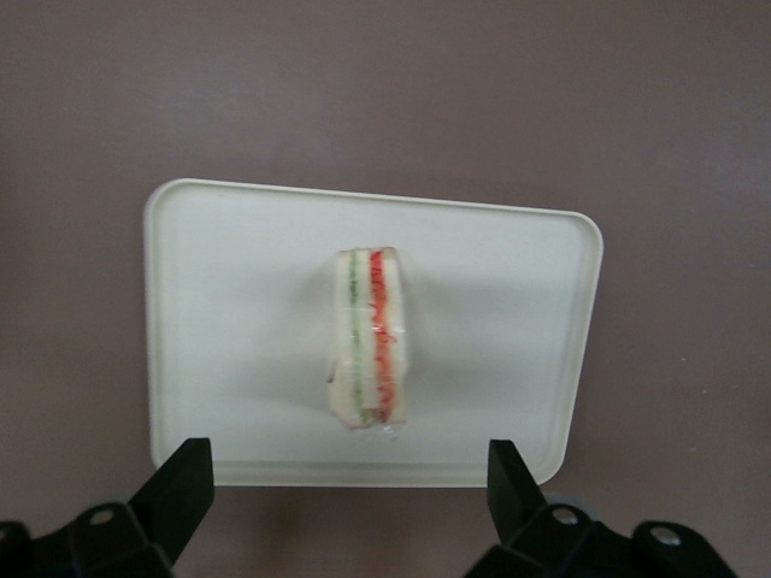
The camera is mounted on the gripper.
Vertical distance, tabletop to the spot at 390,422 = 10.4 cm
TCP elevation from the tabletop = 24.5 cm
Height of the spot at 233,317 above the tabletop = 0.0 cm
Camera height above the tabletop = 39.3 cm
